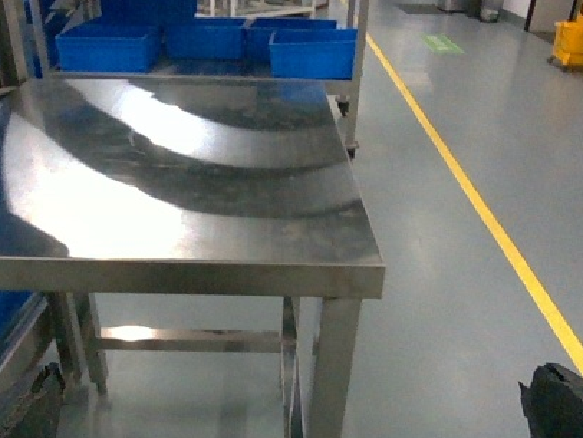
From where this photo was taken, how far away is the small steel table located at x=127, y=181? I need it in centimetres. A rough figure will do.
68 centimeters

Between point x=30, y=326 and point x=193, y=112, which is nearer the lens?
Point x=193, y=112

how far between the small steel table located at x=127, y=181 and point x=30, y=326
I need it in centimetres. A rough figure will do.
70 centimeters

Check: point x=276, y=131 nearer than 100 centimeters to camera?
Yes

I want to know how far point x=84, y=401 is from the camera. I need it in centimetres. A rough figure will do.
138 centimeters

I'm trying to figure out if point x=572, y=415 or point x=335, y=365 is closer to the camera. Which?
Point x=572, y=415

